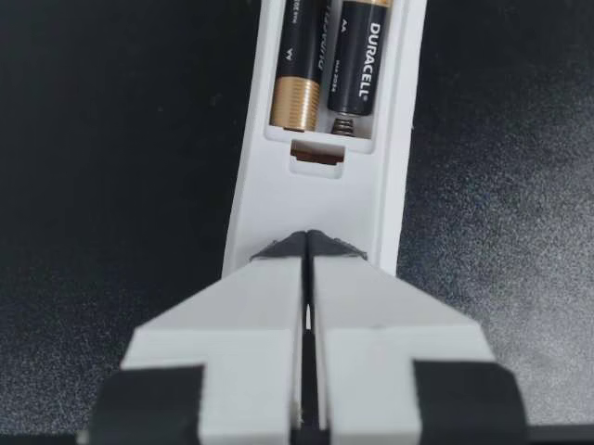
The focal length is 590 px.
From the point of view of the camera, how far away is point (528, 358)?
19.1cm

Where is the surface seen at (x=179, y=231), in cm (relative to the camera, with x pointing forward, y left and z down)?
(18.8, 4.3, 0.4)

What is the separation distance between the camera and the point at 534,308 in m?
0.19

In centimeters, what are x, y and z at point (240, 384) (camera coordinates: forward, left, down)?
(5.9, 0.7, 1.6)

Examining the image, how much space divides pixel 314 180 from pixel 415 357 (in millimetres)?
106

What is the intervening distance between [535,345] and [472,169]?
0.199 ft

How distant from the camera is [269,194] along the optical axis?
0.16m

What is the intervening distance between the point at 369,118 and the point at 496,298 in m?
0.07

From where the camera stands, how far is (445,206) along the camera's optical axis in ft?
0.63

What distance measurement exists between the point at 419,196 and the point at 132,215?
0.303 ft

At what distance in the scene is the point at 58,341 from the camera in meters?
0.18

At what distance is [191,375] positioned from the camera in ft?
0.20

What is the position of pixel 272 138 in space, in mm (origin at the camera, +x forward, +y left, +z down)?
(165, 12, -23)

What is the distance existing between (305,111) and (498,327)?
93mm

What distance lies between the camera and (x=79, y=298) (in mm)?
185

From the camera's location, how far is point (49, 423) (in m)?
0.18

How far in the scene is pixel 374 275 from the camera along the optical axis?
0.298 ft
